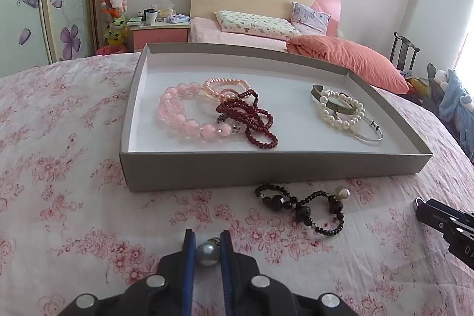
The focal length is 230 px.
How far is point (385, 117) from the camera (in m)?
0.243
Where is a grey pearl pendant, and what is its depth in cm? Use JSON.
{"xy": [209, 251], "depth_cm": 11.9}
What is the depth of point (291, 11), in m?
1.601
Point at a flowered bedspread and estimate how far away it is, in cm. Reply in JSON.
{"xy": [26, 218], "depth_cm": 12.2}
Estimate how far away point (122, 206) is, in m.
0.139
